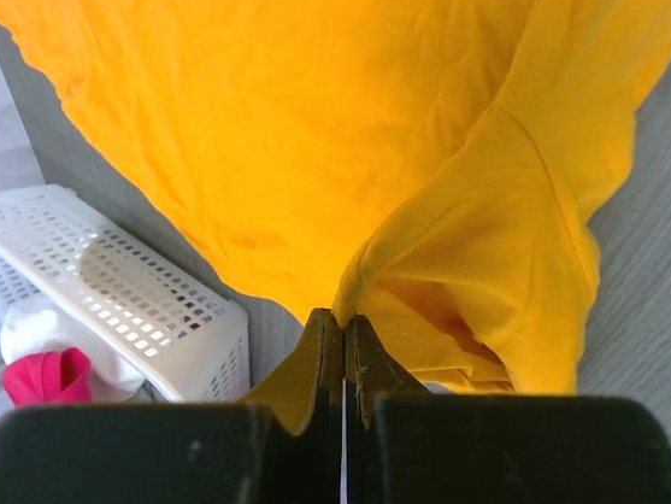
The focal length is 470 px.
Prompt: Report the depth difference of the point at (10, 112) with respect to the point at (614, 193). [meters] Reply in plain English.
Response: The point at (10, 112) sits 0.297 m further back.

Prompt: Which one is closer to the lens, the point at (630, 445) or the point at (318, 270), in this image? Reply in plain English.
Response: It looks like the point at (630, 445) is nearer.

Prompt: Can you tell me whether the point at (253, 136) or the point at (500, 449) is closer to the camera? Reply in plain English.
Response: Closer: the point at (500, 449)

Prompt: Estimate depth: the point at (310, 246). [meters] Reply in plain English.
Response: I'd estimate 0.310 m.

